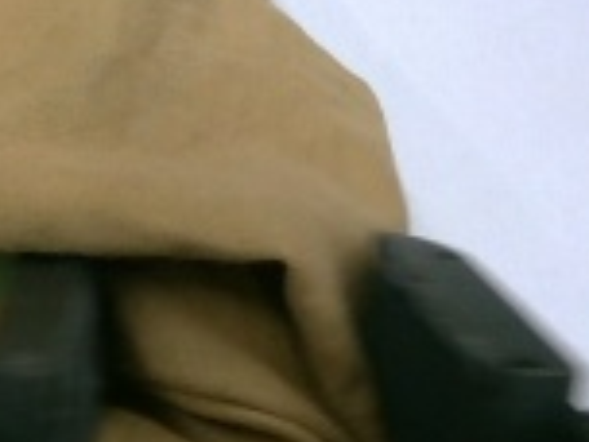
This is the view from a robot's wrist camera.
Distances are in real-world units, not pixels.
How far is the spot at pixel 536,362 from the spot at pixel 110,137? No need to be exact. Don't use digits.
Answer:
Fifty-one millimetres
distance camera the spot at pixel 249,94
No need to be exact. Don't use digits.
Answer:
One hundred four millimetres
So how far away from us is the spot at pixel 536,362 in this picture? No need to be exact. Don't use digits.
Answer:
Seventy-six millimetres
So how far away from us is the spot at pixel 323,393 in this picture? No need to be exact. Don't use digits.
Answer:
Ninety-six millimetres
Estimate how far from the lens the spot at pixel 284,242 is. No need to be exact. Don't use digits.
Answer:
Ninety-four millimetres
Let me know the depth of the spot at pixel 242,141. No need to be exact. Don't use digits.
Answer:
One hundred millimetres
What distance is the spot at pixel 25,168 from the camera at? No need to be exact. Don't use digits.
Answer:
Eighty-nine millimetres
